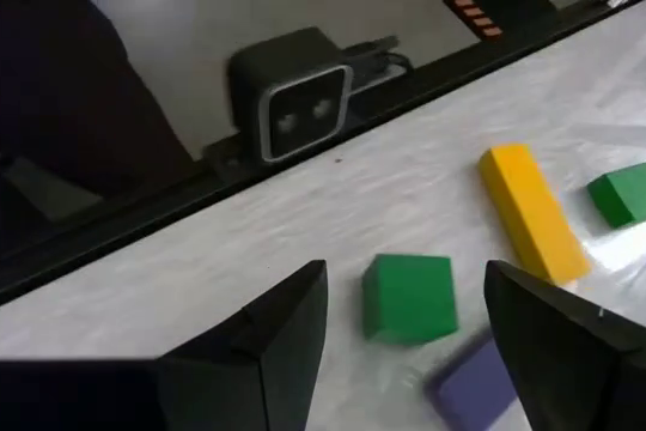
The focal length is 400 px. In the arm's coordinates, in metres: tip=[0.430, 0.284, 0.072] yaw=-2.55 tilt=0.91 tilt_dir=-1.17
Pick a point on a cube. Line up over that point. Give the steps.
Cube: pixel (409, 297)
Spot straight below the gripper: (362, 332)
Error right in the image ≈ 0.013 m
Error up in the image ≈ 0.009 m
Image right, in the arm's axes = (cos(yaw), sin(yaw)) = (cos(-2.55), sin(-2.55)) = (-0.830, -0.558)
Image up, in the arm's axes = (-sin(yaw), cos(yaw)) = (0.558, -0.830)
Move = error right * image right + error up * image up = 0.013 * (-0.830, -0.558) + 0.009 * (0.558, -0.830) = (-0.006, -0.015) m
Goal = tip + move = (0.430, 0.284) + (-0.006, -0.015) = (0.424, 0.269) m
Distance to move = sqrt((-0.006)^2 + (-0.015)^2) = 0.016 m
Lined up before the move (within 0.02 m)? 0.016 < 0.02, so yes
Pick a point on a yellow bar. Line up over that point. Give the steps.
Yellow bar: pixel (532, 216)
Spot straight below the gripper: (362, 332)
Error right in the image ≈ 0.081 m
Error up in the image ≈ 0.059 m
Image right, in the arm's axes = (cos(yaw), sin(yaw)) = (cos(-2.55), sin(-2.55)) = (-0.830, -0.558)
Image up, in the arm's axes = (-sin(yaw), cos(yaw)) = (0.558, -0.830)
Move = error right * image right + error up * image up = 0.081 * (-0.830, -0.558) + 0.059 * (0.558, -0.830) = (-0.034, -0.094) m
Goal = tip + move = (0.430, 0.284) + (-0.034, -0.094) = (0.396, 0.190) m
Distance to move = sqrt((-0.034)^2 + (-0.094)^2) = 0.100 m
Lined up before the move (within 0.02 m)? 0.100 >= 0.02, so no
